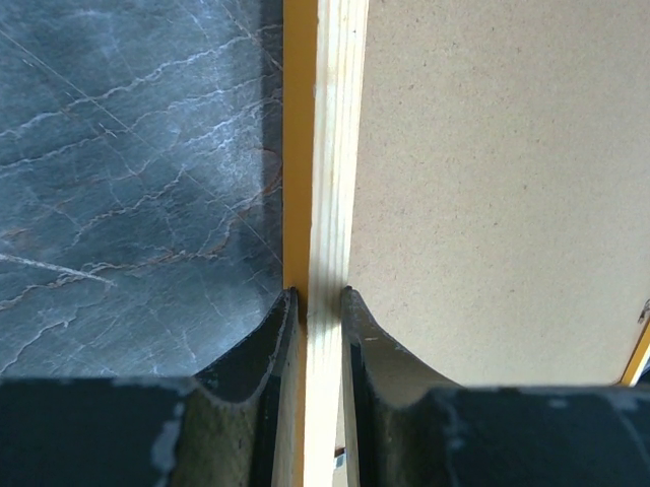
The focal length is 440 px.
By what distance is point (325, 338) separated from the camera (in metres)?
0.100

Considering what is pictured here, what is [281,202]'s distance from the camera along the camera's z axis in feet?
0.464

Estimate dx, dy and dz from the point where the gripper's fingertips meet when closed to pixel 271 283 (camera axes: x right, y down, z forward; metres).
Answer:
(-0.017, -0.005, 0.004)

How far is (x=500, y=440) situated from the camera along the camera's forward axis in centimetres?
3.1

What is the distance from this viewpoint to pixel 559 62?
0.548ft

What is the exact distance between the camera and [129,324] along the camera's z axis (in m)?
0.132

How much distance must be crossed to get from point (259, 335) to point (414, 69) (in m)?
0.094

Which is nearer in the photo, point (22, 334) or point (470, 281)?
point (22, 334)

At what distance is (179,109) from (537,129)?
140mm

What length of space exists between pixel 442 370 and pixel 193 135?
0.548 feet

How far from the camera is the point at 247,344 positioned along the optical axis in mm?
95

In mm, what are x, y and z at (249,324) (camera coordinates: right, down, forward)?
(-27, 29, 156)

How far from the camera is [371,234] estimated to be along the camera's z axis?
15.8cm

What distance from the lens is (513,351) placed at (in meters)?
0.249

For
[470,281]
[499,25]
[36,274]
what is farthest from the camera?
[470,281]

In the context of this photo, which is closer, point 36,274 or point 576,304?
point 36,274

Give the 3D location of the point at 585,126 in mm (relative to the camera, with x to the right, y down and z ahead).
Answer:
(115, -52, 193)

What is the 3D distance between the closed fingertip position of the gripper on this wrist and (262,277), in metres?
0.021

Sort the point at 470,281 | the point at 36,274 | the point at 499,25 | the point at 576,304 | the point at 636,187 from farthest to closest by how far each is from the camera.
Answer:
the point at 576,304 > the point at 636,187 > the point at 470,281 > the point at 499,25 > the point at 36,274

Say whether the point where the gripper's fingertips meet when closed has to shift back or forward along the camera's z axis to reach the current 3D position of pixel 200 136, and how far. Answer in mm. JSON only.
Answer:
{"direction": "back", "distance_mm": 30}

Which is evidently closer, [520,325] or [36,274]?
[36,274]

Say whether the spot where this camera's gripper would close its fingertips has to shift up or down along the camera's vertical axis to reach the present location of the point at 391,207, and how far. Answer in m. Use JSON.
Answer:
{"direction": "up", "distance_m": 0.032}

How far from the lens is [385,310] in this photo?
17.9 centimetres

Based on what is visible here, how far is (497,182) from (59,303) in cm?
16.0

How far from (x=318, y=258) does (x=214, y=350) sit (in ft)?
0.171

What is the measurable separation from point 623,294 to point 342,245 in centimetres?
25.0

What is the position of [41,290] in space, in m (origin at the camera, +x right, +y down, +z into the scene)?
(-0.075, 0.012, 0.115)
